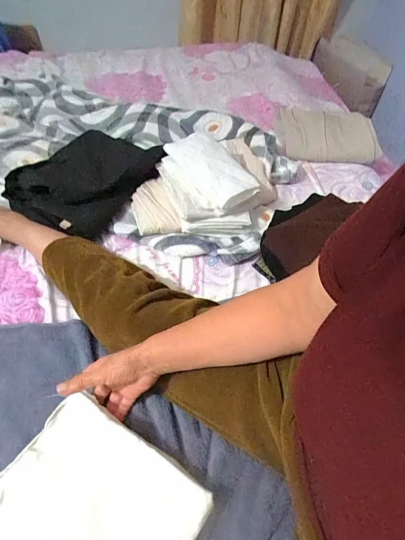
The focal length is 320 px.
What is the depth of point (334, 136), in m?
0.854
